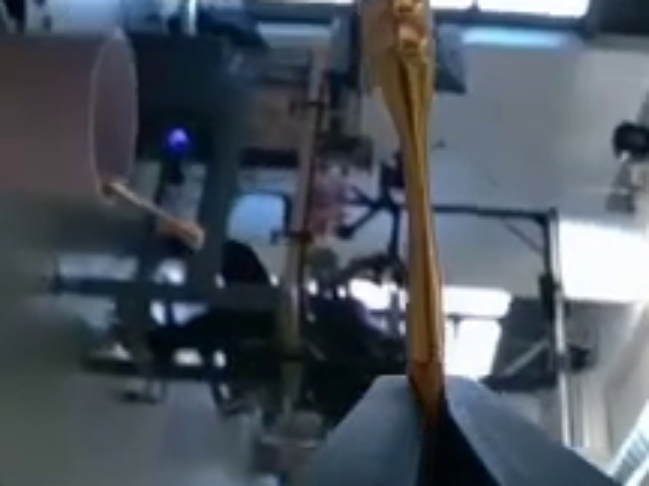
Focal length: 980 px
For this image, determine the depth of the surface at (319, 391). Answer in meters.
3.984 meters

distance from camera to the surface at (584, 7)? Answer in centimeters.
526.8 centimeters

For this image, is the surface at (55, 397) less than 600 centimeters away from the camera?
Yes

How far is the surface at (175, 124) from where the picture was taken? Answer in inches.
141.7 inches

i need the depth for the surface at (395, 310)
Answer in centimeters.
392.7 centimeters

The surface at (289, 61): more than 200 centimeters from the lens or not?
Yes

